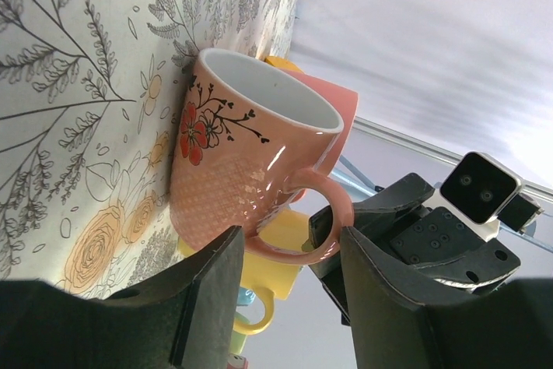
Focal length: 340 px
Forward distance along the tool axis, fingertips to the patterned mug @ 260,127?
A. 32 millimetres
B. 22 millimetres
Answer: A. 32 millimetres
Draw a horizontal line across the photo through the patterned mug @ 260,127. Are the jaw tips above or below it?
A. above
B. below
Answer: B. below
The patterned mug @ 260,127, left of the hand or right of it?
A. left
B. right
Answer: A. left
